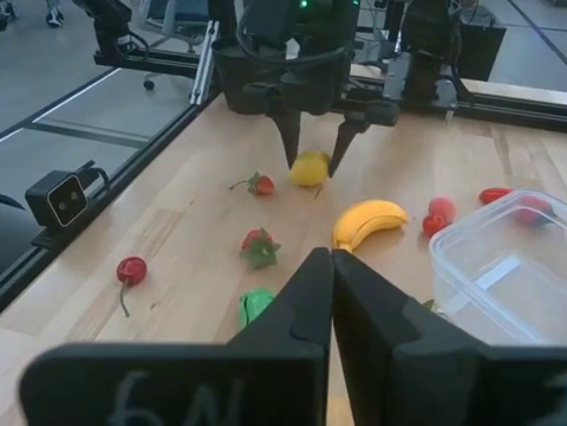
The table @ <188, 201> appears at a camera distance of 46 cm.
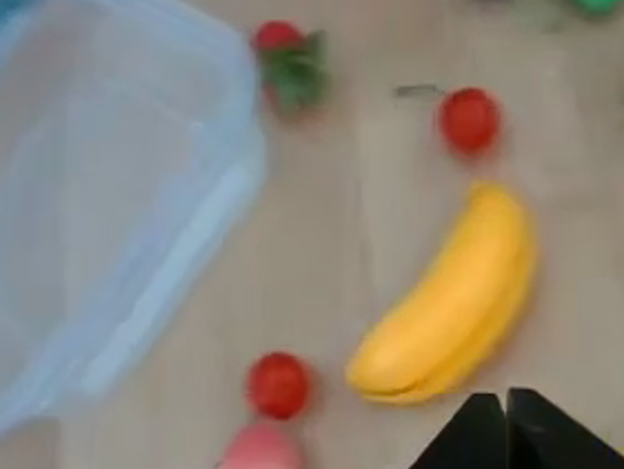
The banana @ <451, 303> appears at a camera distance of 24 cm.
